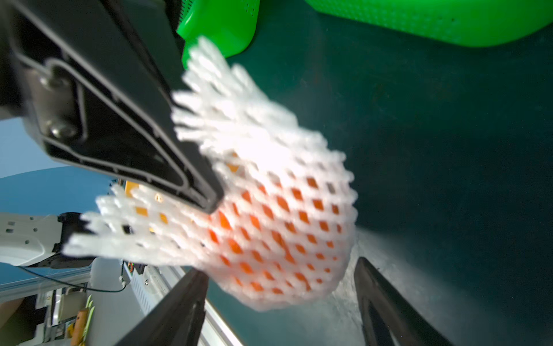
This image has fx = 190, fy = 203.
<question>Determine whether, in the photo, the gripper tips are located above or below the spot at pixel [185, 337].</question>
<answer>Above</answer>
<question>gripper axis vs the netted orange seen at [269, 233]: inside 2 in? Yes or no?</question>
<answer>Yes</answer>
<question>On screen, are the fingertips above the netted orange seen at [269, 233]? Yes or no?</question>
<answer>No</answer>
